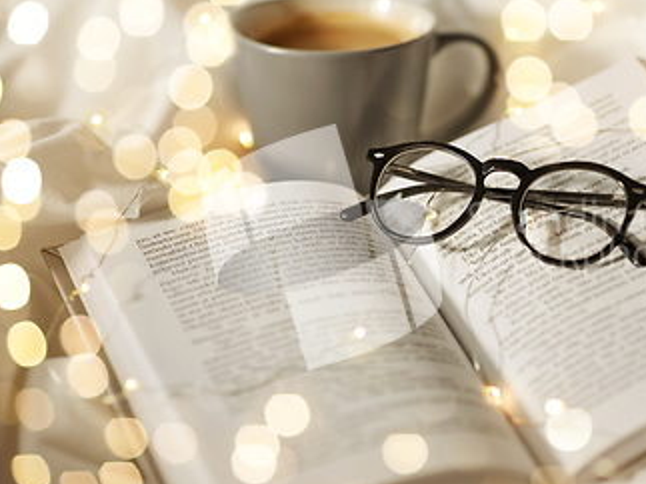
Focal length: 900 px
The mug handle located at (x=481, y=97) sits 514 mm from the camera.
